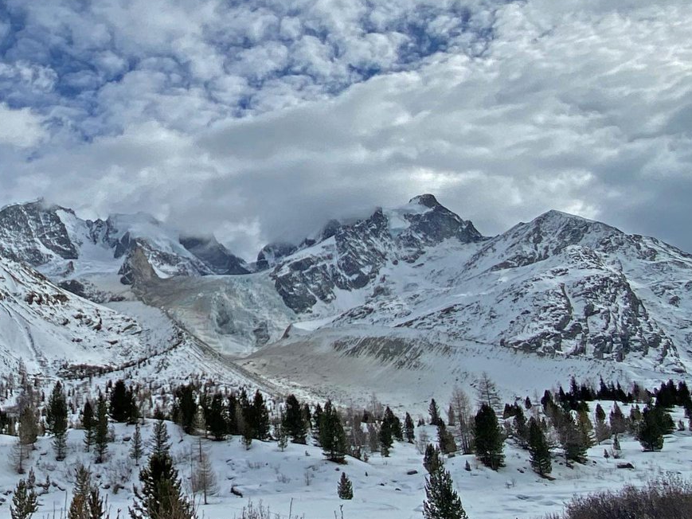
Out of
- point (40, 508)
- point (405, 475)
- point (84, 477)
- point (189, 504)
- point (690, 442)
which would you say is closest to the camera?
point (189, 504)

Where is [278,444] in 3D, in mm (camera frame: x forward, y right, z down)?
(69215, -7424, 20221)

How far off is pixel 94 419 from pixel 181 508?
59301 millimetres

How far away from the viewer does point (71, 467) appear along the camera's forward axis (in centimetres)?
6073

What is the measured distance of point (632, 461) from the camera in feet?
223

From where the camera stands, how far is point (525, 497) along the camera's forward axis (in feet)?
167

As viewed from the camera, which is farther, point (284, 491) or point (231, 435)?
point (231, 435)

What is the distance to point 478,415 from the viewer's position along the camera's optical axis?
75.1 m

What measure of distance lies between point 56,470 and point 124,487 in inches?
316

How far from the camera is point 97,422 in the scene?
65.2 meters

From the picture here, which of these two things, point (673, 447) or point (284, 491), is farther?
point (673, 447)

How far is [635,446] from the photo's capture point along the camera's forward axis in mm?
80670

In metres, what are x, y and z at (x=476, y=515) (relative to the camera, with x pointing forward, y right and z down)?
(45.32, 9.03, 17.90)

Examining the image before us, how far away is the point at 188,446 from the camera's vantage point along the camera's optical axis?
67.3 metres

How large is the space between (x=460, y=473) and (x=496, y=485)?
4.25 metres

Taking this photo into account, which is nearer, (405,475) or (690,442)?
(405,475)

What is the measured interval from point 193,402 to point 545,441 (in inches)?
1546

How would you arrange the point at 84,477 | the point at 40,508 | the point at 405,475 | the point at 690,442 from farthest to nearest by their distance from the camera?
the point at 690,442 > the point at 405,475 > the point at 40,508 > the point at 84,477

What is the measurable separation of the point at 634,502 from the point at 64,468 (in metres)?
51.3

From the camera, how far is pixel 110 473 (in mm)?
60244

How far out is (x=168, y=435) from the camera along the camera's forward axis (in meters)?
68.7

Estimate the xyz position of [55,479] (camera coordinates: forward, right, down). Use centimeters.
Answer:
(5850, -2757, 2093)

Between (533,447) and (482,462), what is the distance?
5.68 metres
